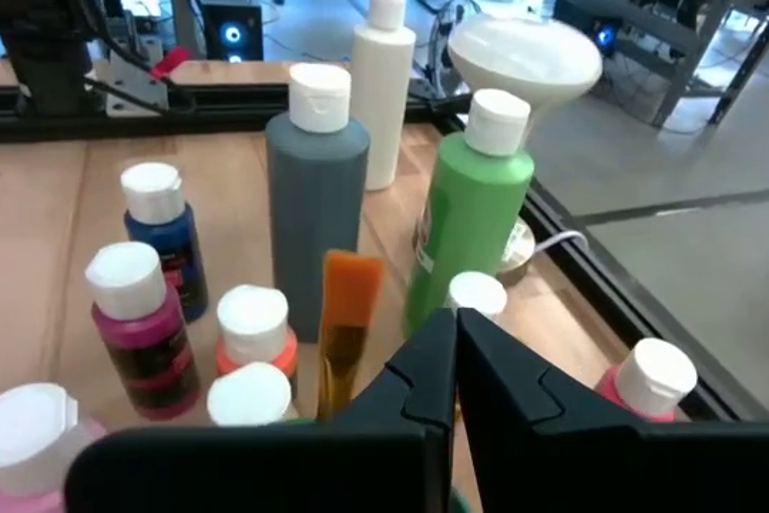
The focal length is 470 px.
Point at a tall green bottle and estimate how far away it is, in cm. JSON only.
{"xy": [484, 166], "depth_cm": 21.8}
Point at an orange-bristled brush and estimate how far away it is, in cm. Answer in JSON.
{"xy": [355, 271], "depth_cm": 10.5}
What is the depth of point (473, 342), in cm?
8.7
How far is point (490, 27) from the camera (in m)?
0.274
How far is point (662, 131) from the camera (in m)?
2.861
